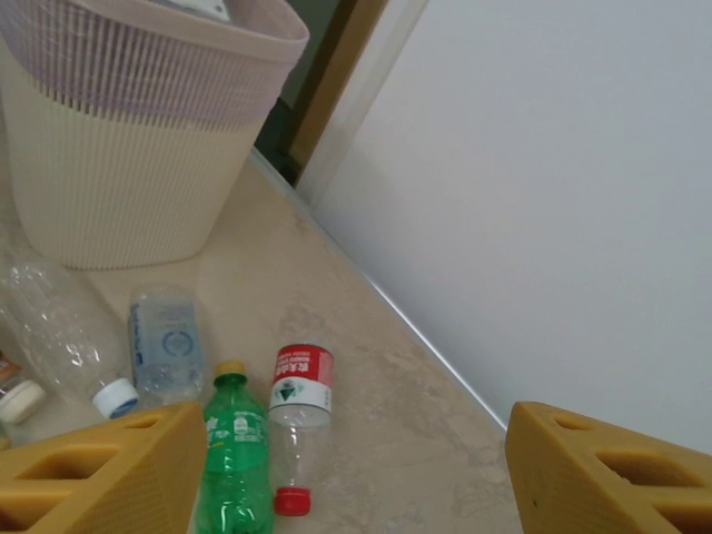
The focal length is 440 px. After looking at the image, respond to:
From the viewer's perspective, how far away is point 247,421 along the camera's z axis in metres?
0.380

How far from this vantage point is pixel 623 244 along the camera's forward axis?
1.777 ft

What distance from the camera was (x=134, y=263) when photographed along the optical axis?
1.638 feet

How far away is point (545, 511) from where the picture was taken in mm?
77

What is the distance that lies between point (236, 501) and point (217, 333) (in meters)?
0.204

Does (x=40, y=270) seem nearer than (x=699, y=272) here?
Yes

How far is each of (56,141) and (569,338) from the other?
0.637 meters

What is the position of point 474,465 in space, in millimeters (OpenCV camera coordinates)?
(151, 251, 544)

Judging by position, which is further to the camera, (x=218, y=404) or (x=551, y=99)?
(x=551, y=99)

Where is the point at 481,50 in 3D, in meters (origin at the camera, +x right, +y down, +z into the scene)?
(0.176, -0.295, 0.600)

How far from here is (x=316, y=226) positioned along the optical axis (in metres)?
0.744

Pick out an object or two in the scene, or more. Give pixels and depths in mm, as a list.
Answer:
- red-labelled bottle (302, 406): 419 mm

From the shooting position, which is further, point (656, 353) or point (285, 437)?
point (656, 353)

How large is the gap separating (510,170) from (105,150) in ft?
1.621

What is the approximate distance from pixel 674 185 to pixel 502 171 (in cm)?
20.2

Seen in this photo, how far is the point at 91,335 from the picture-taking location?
14.98 inches

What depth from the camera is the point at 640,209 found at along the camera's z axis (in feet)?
1.712

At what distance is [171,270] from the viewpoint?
20.96 inches
